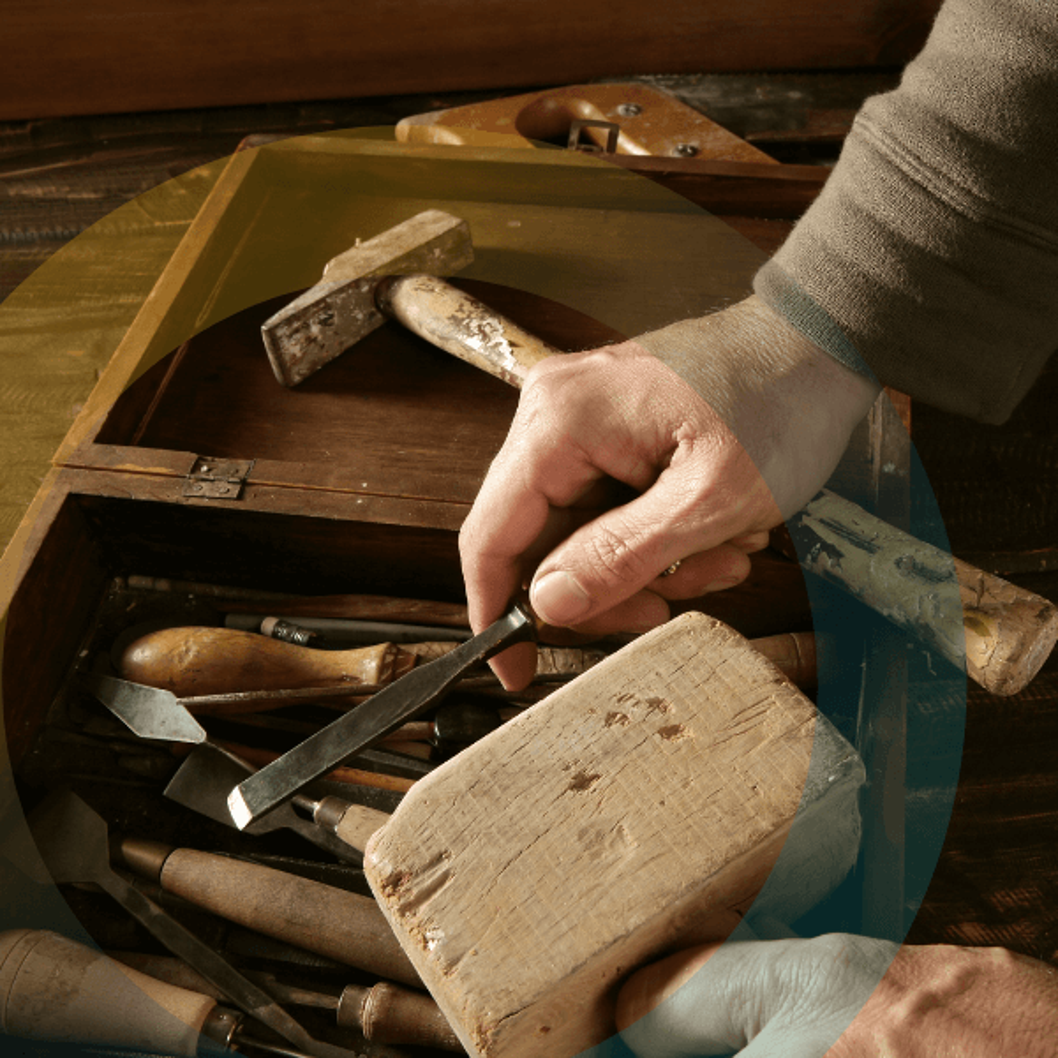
1. Which one is deeper in the image, the metal tool @ (372, 718) or the hammer @ (402, 298)? Format: JSON
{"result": "hammer"}
2. How far off is the chisel @ (348, 1005) from whoever took this picture? In metres, please. Format: JSON
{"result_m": 0.481}
3. What's the range from the camera to the ribbed cuff @ (806, 318)? In metres, please. Format: JSON
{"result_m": 0.528}
4. dist the chisel @ (348, 1005) to the metal plate with holes @ (217, 478)? In metres, please. Format: JSON
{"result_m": 0.239}
5. what depth is the metal plate with holes @ (217, 478) at
In metres, please. Format: JSON
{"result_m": 0.571}
6. What's the spatial distance between the metal tool @ (372, 718) and the hammer @ (402, 298)? In metres, please. Format: JSON
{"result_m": 0.269}
